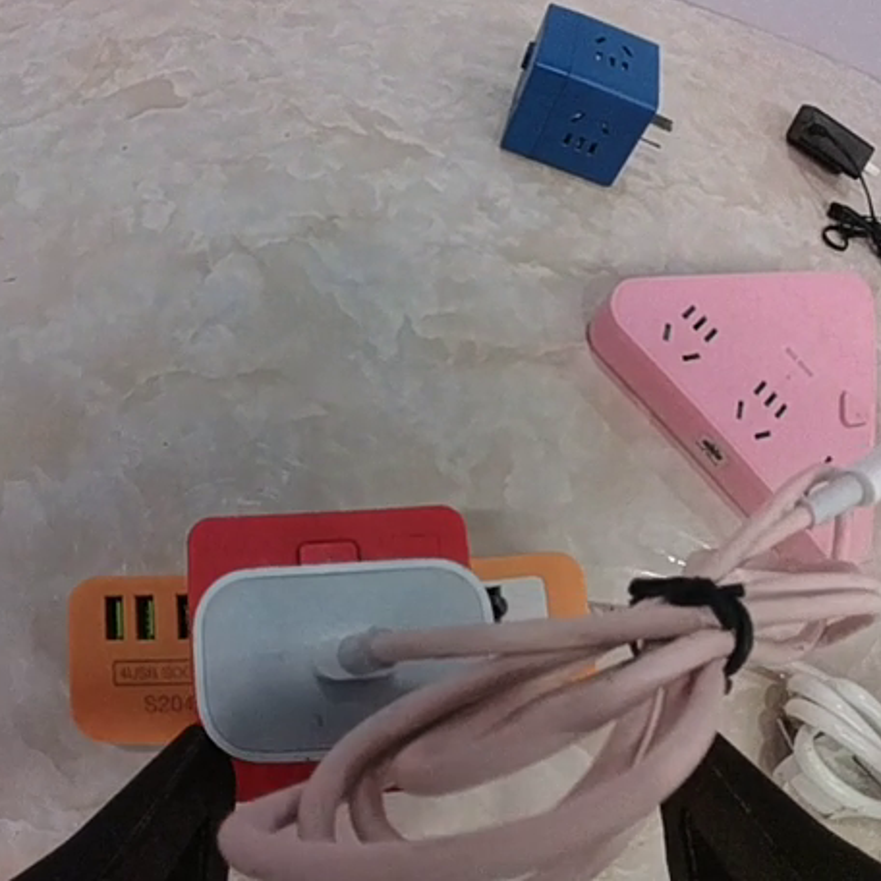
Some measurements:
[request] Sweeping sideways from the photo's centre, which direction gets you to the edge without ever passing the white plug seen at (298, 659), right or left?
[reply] Right
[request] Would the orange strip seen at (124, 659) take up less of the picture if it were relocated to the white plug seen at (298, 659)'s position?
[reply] No
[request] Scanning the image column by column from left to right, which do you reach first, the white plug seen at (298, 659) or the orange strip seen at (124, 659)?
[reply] The orange strip
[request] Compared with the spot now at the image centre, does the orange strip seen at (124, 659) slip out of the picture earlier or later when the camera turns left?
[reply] Later
